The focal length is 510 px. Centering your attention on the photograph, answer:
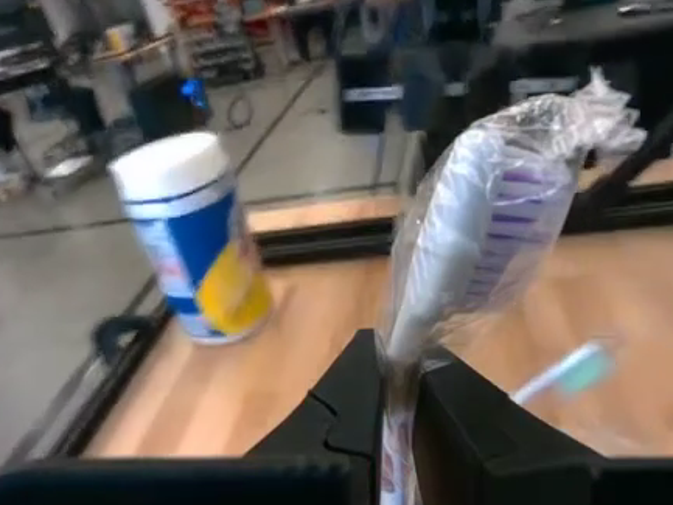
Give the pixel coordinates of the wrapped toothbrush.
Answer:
[474, 232]

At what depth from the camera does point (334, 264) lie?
2.284 ft

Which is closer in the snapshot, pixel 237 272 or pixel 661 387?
pixel 661 387

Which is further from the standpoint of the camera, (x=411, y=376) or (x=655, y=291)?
(x=655, y=291)

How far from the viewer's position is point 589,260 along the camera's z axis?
59.2 cm

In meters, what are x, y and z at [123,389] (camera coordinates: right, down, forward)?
(-0.229, 0.148, 0.540)

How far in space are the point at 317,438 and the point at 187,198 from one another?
448mm

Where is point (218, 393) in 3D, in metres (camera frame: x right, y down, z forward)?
(-0.120, 0.144, 0.508)

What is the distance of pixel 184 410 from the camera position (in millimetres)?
496

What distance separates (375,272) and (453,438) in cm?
59.2

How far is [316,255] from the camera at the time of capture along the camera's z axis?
70.1 centimetres

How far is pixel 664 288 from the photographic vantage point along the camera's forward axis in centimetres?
52.0

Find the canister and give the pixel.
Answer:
(190, 238)

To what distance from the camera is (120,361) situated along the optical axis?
55.7 cm

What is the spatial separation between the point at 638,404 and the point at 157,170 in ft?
1.509

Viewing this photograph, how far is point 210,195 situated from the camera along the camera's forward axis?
494 mm

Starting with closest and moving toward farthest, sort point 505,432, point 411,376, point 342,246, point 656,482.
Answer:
point 656,482 < point 505,432 < point 411,376 < point 342,246

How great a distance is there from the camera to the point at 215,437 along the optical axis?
17.95 inches

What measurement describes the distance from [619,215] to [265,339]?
462 millimetres
